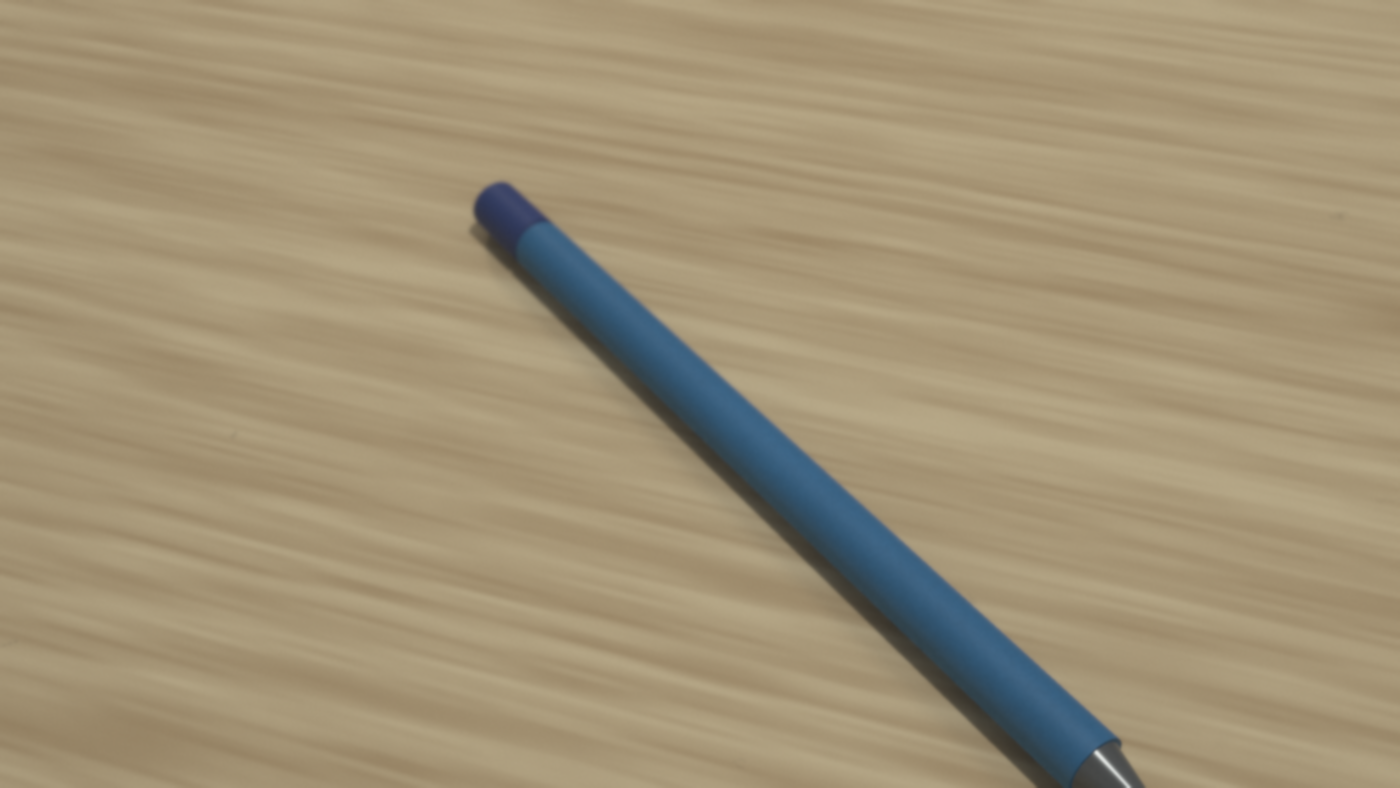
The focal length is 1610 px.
Prompt: Which of these is closer to the viewer: the spot at pixel (1289, 19) or the spot at pixel (707, 490)?
Response: the spot at pixel (707, 490)

Prompt: which one closer to camera, the spot at pixel (865, 581) or the spot at pixel (586, 163)?
Response: the spot at pixel (865, 581)

Prompt: Checking: how far is the spot at pixel (870, 596) from my camera right now? Give it in centimetres.
Response: 18.9 cm

Prompt: Say how far the spot at pixel (865, 581) is from the spot at pixel (870, 596). Give it in centimetres.
Response: 0.2 cm

Prompt: Would the spot at pixel (843, 514) be more than 30 cm from the camera in this shot?
Response: no

Prompt: What depth would a depth sensor at the camera report for the spot at pixel (1015, 651)? Give it in centimetres.
Response: 17.7 cm

